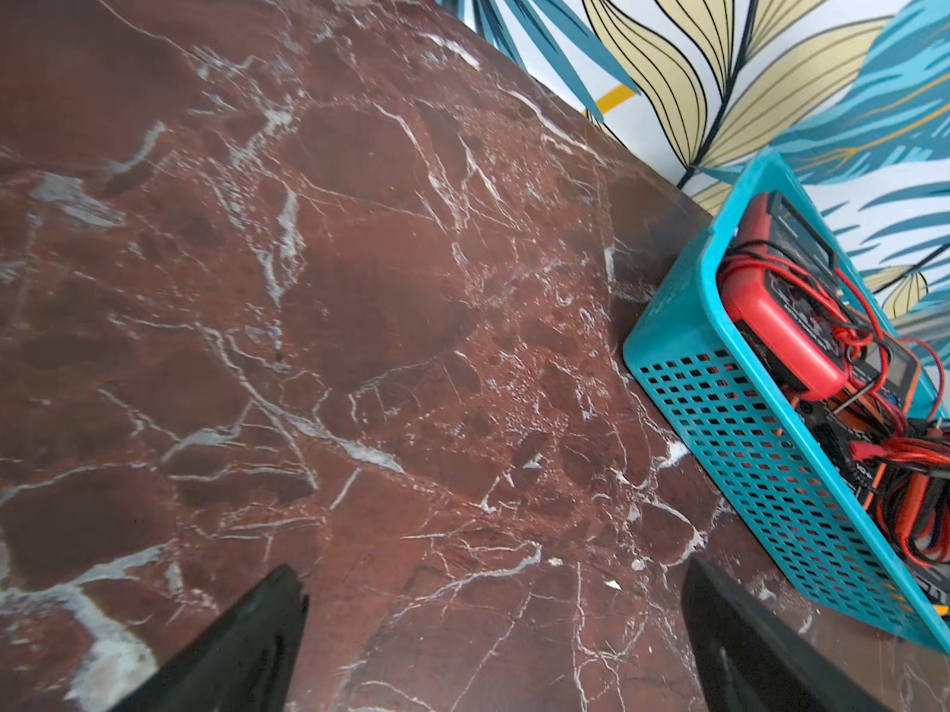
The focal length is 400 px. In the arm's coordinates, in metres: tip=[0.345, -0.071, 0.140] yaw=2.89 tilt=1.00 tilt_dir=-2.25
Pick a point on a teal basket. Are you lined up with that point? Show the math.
Teal basket: pixel (691, 359)
Spot straight below the gripper: (353, 558)
Error right in the image ≈ 0.192 m
Error up in the image ≈ 0.111 m
Image right, in the arm's axes = (cos(yaw), sin(yaw)) = (cos(2.89), sin(2.89)) = (-0.969, 0.249)
Image up, in the arm's axes = (-sin(yaw), cos(yaw)) = (-0.249, -0.969)
Move = error right × image right + error up × image up = 0.192 × (-0.969, 0.249) + 0.111 × (-0.249, -0.969) = (-0.214, -0.060) m
Target = tip + move = (0.345, -0.071) + (-0.214, -0.060) = (0.131, -0.131) m
Distance to move = √((-0.214)² + (-0.060)²) = 0.222 m
Lined up (within 0.02 m)? 0.222 ≥ 0.02, so no
